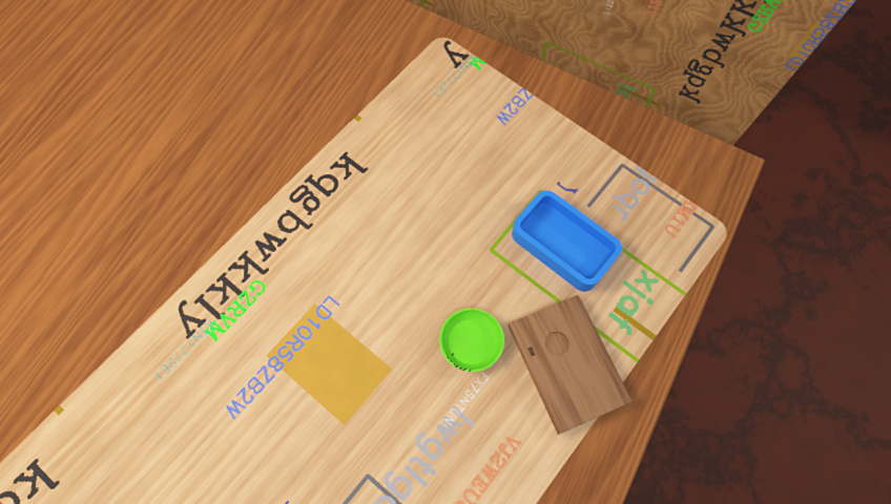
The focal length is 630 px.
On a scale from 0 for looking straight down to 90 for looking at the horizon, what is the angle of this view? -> 21°
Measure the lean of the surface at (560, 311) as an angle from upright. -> 90°
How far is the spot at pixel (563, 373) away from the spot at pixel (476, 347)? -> 82 mm
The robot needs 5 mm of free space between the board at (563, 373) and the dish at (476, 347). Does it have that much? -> yes
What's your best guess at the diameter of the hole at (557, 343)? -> 22 mm
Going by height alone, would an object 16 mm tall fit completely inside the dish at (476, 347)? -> no
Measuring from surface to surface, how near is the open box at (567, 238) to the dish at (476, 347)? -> 76 mm
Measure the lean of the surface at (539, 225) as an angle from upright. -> 90°
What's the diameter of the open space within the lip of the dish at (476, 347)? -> 55 mm
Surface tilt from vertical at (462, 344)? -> 90°
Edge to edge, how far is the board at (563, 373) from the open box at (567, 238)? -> 9 mm
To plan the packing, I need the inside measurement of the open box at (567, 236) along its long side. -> 86 mm
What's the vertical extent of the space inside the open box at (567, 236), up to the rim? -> 17 mm
